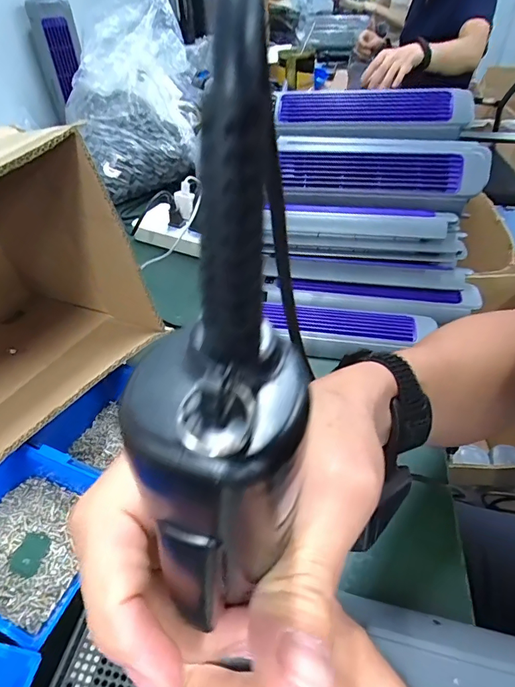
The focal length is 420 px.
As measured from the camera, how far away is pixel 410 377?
0.746 ft

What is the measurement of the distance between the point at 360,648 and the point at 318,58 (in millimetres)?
1845

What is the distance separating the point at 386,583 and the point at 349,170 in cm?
48.9

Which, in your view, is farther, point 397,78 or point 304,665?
point 397,78

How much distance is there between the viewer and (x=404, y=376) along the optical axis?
0.733 feet

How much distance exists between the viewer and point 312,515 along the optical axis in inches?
4.85

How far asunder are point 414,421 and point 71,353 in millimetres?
373

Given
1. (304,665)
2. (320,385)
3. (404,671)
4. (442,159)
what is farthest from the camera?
(442,159)

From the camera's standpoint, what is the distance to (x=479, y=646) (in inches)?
10.42

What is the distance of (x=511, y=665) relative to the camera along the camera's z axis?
0.251 meters

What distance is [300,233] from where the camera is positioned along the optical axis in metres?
0.588

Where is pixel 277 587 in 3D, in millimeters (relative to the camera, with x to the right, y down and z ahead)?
(5, 64, 112)

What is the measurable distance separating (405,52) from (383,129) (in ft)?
2.121

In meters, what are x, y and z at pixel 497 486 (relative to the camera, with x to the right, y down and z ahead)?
(0.386, 0.229, 0.682)

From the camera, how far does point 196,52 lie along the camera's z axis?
142.2 cm

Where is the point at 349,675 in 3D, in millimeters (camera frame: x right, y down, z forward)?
(47, 170, 217)

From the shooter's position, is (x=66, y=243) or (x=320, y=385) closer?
(x=320, y=385)

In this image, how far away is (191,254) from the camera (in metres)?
0.721

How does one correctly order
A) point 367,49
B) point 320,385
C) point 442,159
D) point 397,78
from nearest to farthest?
point 320,385 → point 442,159 → point 397,78 → point 367,49

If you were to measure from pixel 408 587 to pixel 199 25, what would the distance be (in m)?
1.936

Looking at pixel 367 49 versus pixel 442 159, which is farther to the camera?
pixel 367 49

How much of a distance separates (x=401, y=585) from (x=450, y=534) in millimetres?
61

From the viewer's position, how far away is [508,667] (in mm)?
250
